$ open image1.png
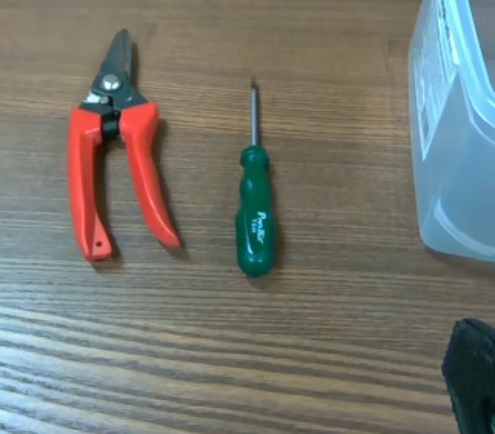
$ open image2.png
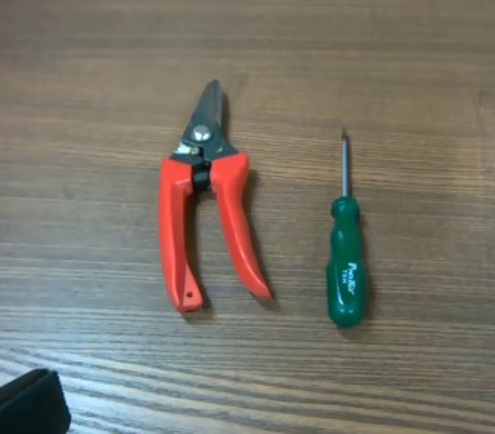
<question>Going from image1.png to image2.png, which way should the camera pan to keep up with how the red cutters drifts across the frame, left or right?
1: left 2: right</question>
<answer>2</answer>
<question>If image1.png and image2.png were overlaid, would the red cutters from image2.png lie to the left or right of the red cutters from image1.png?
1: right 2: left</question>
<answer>1</answer>
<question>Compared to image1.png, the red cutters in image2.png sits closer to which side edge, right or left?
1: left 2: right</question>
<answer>2</answer>
